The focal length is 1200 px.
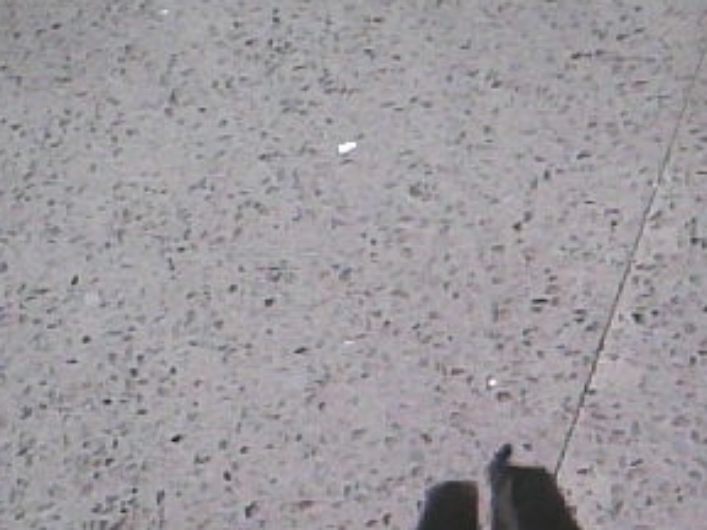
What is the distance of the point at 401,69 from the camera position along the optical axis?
1.017 feet

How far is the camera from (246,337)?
269mm

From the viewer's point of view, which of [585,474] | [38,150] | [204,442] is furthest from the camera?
[38,150]

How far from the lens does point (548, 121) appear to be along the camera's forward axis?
28.8 cm

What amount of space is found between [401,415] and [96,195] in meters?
0.105

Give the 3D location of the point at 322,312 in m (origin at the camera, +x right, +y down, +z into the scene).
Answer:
(-0.007, 0.011, 0.268)

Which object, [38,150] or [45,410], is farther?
[38,150]

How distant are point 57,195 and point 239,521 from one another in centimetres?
10.8

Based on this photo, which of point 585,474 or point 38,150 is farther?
point 38,150

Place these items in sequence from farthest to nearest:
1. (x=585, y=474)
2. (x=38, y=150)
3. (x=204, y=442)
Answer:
(x=38, y=150)
(x=204, y=442)
(x=585, y=474)

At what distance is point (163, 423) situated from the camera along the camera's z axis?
0.260 m

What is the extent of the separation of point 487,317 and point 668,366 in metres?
0.041

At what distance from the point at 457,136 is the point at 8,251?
0.111 metres

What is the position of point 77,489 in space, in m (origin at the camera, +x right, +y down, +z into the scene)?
(-0.056, 0.046, 0.255)

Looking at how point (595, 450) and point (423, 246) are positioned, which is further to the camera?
point (423, 246)

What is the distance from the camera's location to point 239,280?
279 millimetres

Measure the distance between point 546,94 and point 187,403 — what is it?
0.372 feet

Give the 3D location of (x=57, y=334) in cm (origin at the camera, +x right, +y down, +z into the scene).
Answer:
(-6.6, 1.6, 28.2)

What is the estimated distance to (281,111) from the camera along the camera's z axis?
31.0 centimetres

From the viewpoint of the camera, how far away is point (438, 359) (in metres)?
0.254

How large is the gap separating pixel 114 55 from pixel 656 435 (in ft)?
0.614

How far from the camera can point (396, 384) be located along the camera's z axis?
0.253m

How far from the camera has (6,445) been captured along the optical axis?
0.266 m
